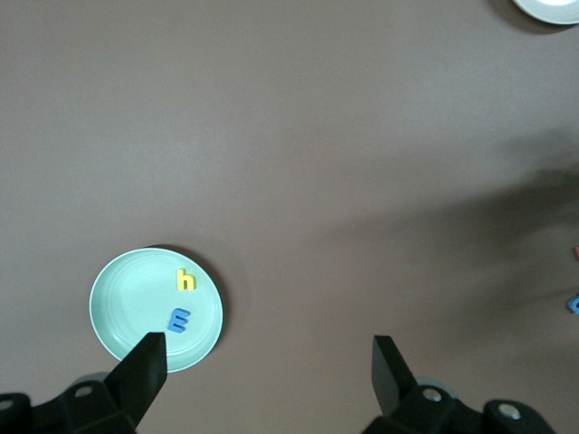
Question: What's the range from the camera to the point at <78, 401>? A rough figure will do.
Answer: 10 cm

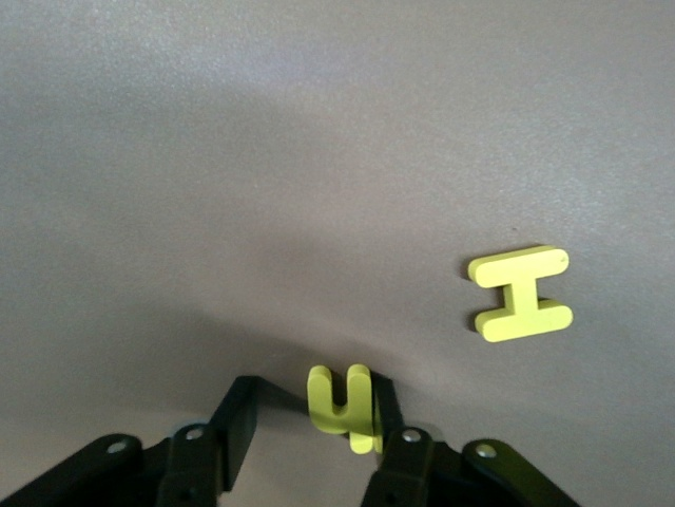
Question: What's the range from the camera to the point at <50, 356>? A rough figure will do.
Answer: 15 cm

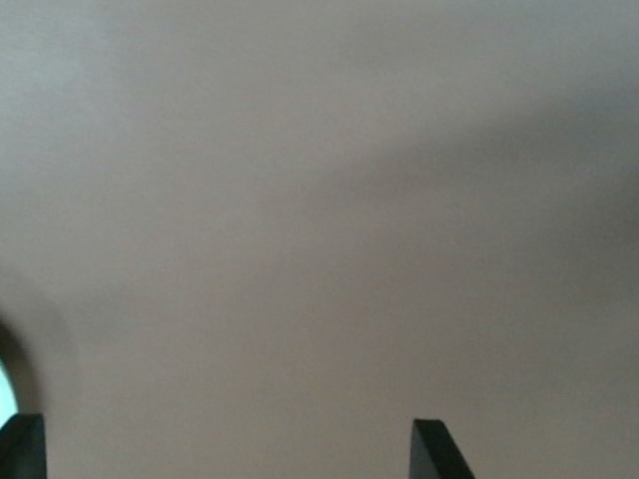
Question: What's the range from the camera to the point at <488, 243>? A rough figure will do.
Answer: 45 cm

